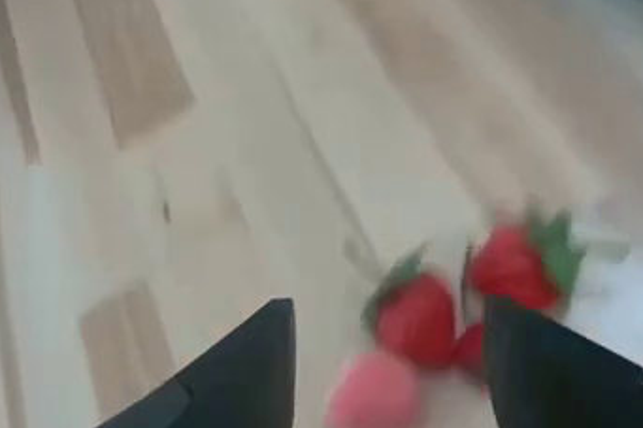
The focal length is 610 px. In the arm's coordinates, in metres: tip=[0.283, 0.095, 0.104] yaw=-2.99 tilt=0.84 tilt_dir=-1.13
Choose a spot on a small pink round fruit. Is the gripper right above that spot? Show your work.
Small pink round fruit: pixel (374, 415)
Where the gripper would land: (463, 408)
Gap right in the picture ~ -0.026 m
Gap up in the picture ~ -0.005 m
Picture right, in the arm's axes = (cos(yaw), sin(yaw)) = (cos(-2.99), sin(-2.99)) = (-0.989, -0.151)
Picture up, in the arm's axes = (-sin(yaw), cos(yaw)) = (0.151, -0.989)
Move = gap right * picture right + gap up * picture up = -0.026 * (-0.989, -0.151) + (-0.005) * (0.151, -0.989) = (0.025, 0.009) m
Target = tip + move = (0.283, 0.095) + (0.025, 0.009) = (0.308, 0.104) m
Distance to move = sqrt(0.025**2 + 0.009**2) = 0.027 m
Lined up (within 0.02 m)? 0.027 >= 0.02, so no
